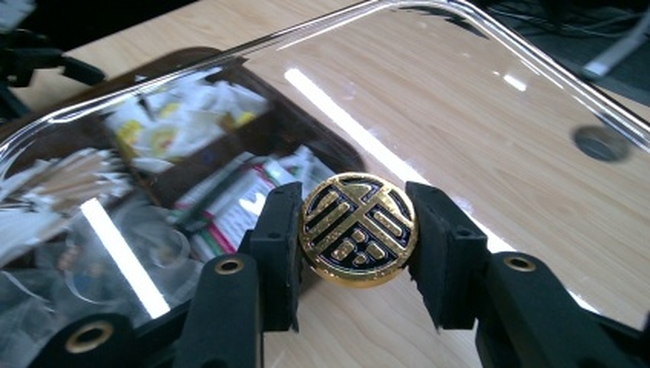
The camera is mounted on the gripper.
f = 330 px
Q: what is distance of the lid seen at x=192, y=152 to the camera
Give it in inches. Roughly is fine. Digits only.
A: 10
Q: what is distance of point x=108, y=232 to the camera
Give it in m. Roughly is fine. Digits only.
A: 0.21
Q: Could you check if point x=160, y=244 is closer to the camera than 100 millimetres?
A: No.
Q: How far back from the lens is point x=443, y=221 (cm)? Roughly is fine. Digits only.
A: 8
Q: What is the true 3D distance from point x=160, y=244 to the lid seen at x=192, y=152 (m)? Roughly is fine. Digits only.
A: 0.08
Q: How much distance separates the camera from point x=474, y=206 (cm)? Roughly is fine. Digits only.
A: 28
